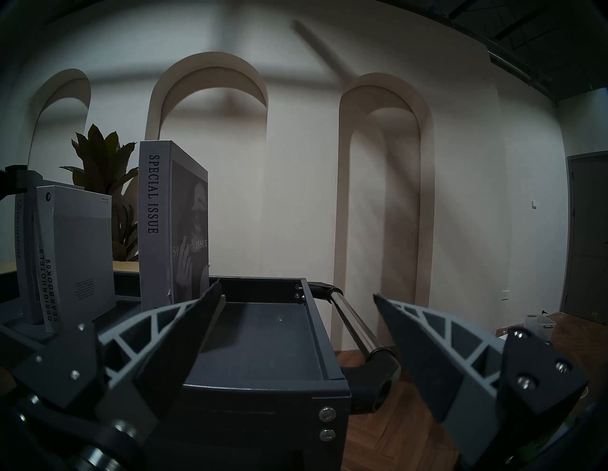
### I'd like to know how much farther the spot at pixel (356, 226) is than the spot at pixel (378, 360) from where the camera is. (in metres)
approx. 1.60 metres

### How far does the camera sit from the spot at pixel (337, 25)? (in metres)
approx. 1.55 metres

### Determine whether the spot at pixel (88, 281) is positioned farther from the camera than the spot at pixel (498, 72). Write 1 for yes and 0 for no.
0

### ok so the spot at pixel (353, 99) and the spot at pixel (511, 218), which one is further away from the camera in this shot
the spot at pixel (511, 218)

